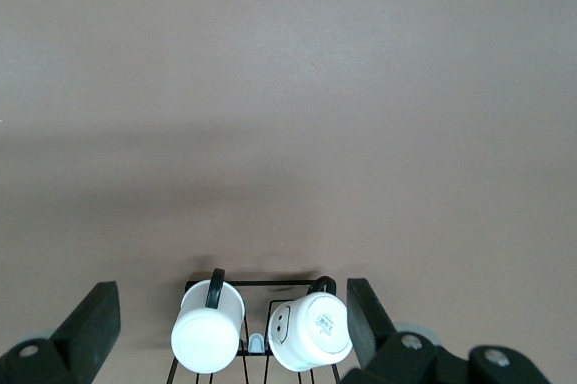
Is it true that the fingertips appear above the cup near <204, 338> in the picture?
Yes.

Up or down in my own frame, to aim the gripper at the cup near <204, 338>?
Down.

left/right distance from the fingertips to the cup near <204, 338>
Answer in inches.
Left 2.1 in.

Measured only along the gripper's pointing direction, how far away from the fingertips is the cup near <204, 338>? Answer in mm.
277 mm.

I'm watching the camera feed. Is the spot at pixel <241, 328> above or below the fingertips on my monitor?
Below.

